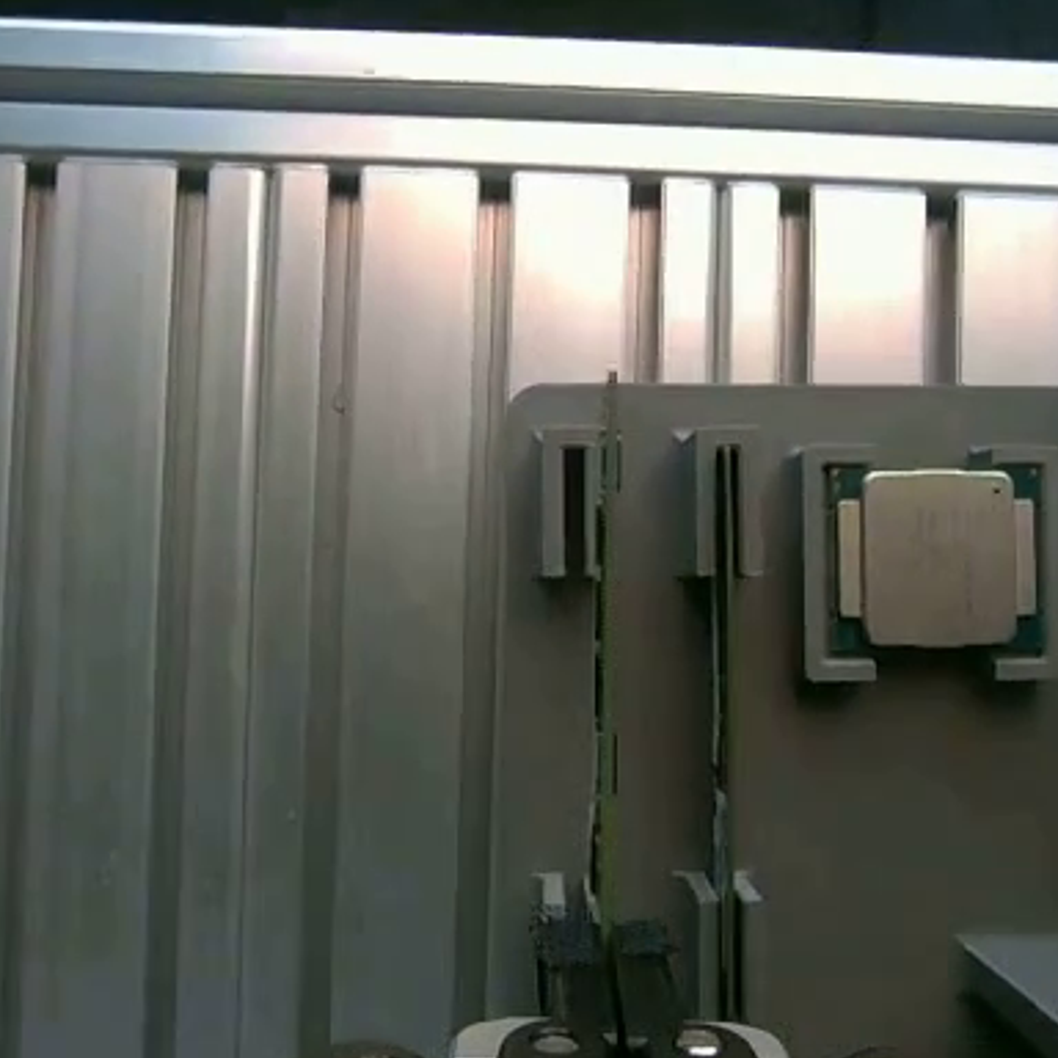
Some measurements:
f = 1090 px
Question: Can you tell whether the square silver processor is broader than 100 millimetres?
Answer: nope

